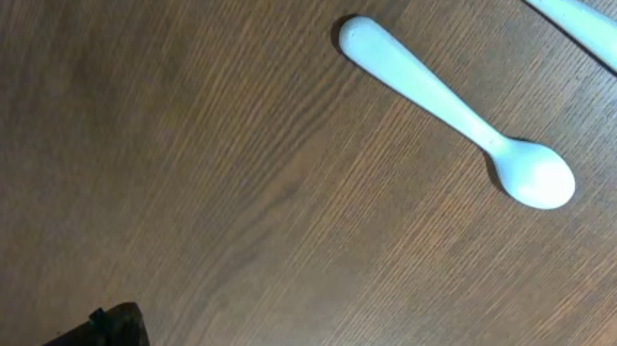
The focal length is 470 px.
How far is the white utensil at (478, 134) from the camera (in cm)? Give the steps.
Physical span ≈ 15.4 cm
Opposite edges: (341, 35), (567, 199)
Span in the image = √((567 − 341)² + (199 − 35)²) = 279 px
Distance = focal length × physical span / span in the image = 470 × 15.4 / 279 = 25.9 cm
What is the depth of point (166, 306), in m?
0.302
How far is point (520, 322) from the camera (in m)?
0.304
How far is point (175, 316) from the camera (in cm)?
30.5
